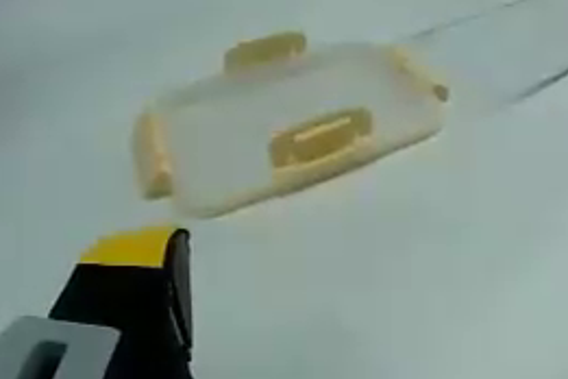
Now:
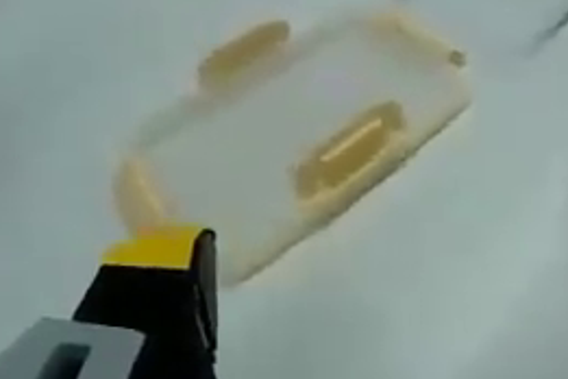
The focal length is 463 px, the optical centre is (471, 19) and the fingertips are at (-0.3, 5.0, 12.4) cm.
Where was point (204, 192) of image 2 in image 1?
[202, 149]
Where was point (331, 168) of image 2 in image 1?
[301, 148]
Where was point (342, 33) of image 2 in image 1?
[352, 58]
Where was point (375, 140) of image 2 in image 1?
[343, 135]
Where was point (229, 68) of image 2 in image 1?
[249, 60]
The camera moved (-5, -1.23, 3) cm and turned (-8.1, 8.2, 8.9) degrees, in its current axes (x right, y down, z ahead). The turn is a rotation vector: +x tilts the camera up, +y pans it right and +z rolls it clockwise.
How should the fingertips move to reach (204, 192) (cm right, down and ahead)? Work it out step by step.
Match in image 1: (202, 149)
Lens distortion: large, but it mostly cancels out here
Without the rotation = (202, 149) rotated by (8.1, -8.2, -8.9) degrees = (138, 137)
Parallax in x = 138 - 204 = -66 px
Pixels from centre = 138 - 471 = -333 px
Depth = (focal length * move right - pixels from centre * move ahead) / parallax = (463 * (-5) - (-333) * 3) / (-66) = (-2315 - (-999)) / (-66) = -1316 / (-66) = 19.9 cm
Right of the camera ~ -13.9 cm
Down from the camera ~ 9.0 cm
Offset = (right, down, depth) - fingertips = (-13.9, 9.0, 19.9) - (-0.3, 5.0, 12.4) = (-13.6, 4.0, 7.5) cm
Is that point where the fingertips would close? no
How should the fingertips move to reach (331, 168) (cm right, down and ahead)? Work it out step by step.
Match in image 1: (301, 148)
Lens distortion: large, but it mostly cancels out here
Without the rotation = (301, 148) rotated by (8.1, -8.2, -8.9) degrees = (247, 116)
Parallax in x = 247 - 331 = -84 px
Pixels from centre = 247 - 471 = -224 px
Depth = (focal length * move right - pixels from centre * move ahead) / parallax = (463 * (-5) - (-224) * 3) / (-84) = (-2315 - (-672)) / (-84) = -1643 / (-84) = 19.6 cm
Right of the camera ~ -6.4 cm
Down from the camera ~ 6.8 cm
Offset = (right, down, depth) - fingertips = (-6.4, 6.8, 19.6) - (-0.3, 5.0, 12.4) = (-6.1, 1.8, 7.2) cm
Is that point where the fingertips would close? no
